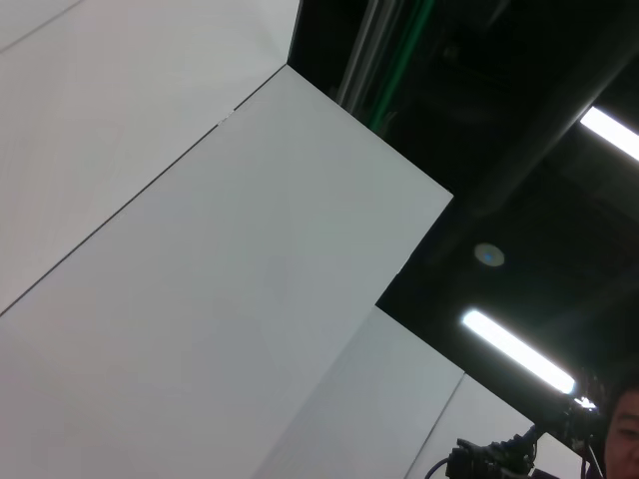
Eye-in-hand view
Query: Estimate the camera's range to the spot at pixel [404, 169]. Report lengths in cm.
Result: About 108.8 centimetres from the camera.
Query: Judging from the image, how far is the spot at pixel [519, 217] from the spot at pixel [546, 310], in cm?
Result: About 81.2 centimetres, straight-line.
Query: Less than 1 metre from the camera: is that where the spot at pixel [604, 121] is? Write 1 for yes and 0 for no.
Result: 0
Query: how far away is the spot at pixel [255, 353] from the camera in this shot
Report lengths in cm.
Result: I'd estimate 86.7 centimetres.
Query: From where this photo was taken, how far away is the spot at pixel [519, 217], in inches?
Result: About 138.3 inches from the camera.
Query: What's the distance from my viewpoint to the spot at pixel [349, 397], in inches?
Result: Estimated at 59.1 inches.
